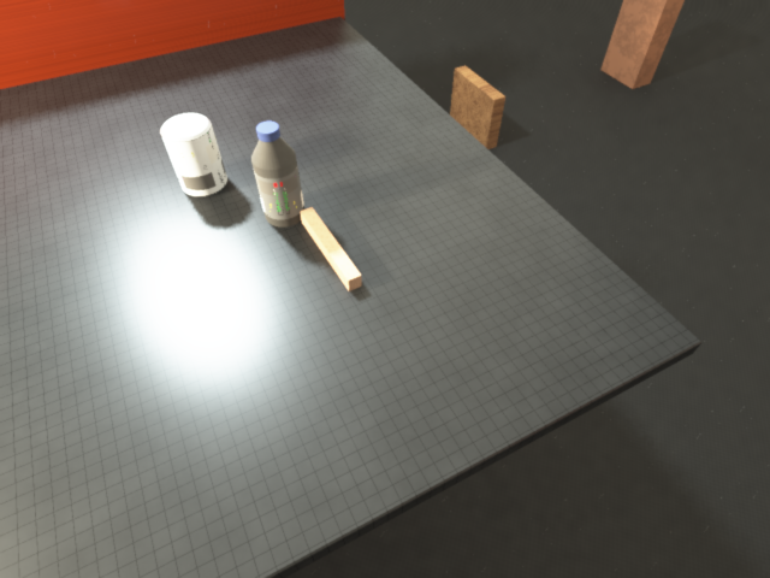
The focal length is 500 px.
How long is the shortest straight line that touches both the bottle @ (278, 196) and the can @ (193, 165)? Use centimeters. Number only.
9.3
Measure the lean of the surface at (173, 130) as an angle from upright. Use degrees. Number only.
89
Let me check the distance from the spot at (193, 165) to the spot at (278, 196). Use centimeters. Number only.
15.6
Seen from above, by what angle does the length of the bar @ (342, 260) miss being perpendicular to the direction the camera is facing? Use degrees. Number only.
60
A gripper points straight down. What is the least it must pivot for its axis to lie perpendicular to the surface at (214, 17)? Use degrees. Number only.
90
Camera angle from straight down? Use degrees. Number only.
40
